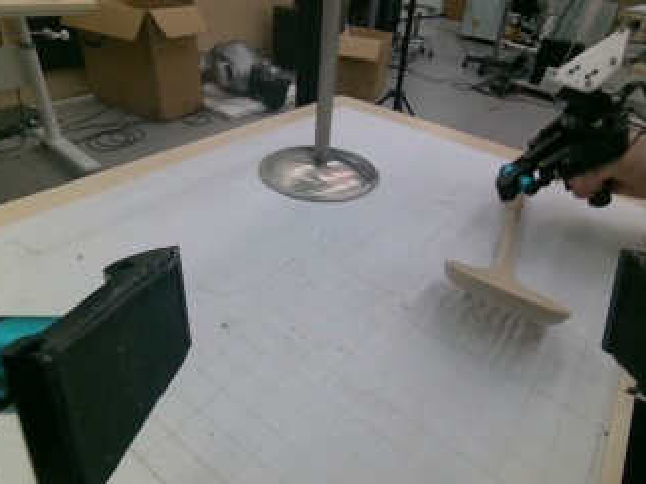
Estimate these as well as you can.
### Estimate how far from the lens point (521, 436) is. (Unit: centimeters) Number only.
27.3

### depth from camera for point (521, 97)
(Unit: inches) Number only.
123.2

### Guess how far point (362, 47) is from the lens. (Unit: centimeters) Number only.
249.4

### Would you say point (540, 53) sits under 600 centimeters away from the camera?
yes

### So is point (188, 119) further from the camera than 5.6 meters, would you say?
no

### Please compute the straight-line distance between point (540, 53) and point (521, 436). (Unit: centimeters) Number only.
345.7

